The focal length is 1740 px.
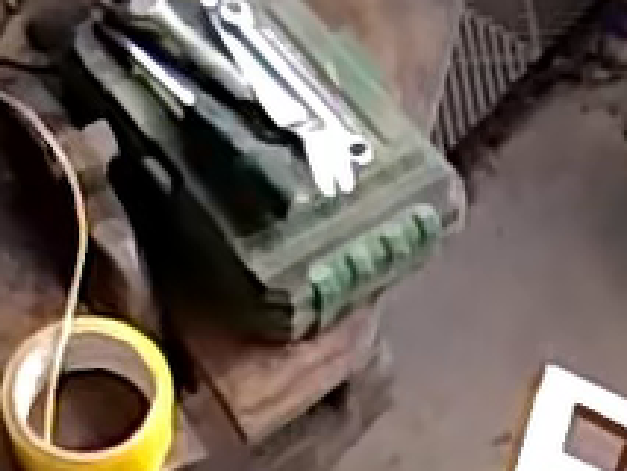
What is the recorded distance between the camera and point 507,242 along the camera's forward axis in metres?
1.77

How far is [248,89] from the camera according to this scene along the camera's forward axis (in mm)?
985

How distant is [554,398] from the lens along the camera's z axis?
125.3 centimetres

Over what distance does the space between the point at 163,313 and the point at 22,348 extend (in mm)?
90

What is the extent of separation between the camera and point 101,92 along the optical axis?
39.07 inches

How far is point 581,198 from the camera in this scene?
1.80m

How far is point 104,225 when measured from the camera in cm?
97.4

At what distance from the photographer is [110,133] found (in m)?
0.97

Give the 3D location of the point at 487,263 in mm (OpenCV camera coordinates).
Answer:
(173, 28, 1757)

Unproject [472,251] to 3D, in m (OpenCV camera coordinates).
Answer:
(0.159, 0.017, 1.756)

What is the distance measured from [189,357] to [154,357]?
3.3 centimetres

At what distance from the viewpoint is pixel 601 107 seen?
6.003 ft

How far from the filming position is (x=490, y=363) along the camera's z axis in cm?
170.4

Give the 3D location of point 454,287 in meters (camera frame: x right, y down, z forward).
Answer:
(0.139, 0.051, 1.736)
